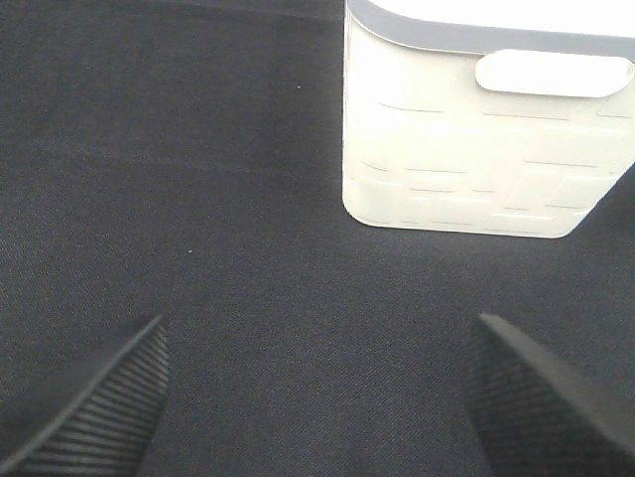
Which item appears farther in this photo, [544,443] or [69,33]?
[69,33]

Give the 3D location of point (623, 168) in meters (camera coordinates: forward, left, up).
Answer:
(0.328, -0.200, 0.034)

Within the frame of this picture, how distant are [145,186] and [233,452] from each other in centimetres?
22.2

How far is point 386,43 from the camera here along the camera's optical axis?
269mm

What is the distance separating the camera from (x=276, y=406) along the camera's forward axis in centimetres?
31.0

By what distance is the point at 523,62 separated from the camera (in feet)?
0.863

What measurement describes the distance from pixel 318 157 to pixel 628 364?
0.923 ft

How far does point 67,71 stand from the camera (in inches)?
19.39

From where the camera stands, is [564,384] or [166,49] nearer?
[564,384]

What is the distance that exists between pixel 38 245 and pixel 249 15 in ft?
1.154

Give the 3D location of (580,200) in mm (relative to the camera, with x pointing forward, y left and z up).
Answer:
(357, -188, 15)

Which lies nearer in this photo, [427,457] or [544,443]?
[544,443]

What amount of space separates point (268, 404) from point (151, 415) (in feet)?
0.730

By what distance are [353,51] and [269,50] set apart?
0.863 ft

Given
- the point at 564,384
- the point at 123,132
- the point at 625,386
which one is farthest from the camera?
the point at 123,132

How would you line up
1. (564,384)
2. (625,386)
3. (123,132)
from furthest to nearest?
1. (123,132)
2. (625,386)
3. (564,384)

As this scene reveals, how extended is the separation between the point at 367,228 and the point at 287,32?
28.0 cm

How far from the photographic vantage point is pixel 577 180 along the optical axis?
0.339m

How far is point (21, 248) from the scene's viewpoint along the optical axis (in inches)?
14.43

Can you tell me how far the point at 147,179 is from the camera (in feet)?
1.363

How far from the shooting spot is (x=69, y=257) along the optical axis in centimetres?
36.5

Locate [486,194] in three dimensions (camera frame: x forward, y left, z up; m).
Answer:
(0.358, -0.122, 0.019)

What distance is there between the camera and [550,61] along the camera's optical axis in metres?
0.261
